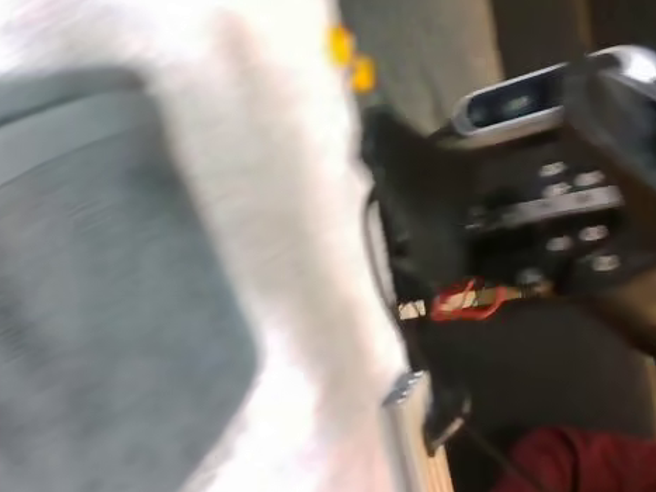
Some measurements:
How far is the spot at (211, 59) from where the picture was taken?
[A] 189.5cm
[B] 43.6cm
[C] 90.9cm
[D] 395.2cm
[B] 43.6cm
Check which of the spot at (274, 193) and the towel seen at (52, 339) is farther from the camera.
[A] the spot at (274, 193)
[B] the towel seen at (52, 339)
[A] the spot at (274, 193)
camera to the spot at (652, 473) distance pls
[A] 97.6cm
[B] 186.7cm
[A] 97.6cm
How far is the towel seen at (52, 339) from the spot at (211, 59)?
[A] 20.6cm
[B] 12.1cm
[A] 20.6cm
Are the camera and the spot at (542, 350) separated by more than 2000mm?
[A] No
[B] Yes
[A] No
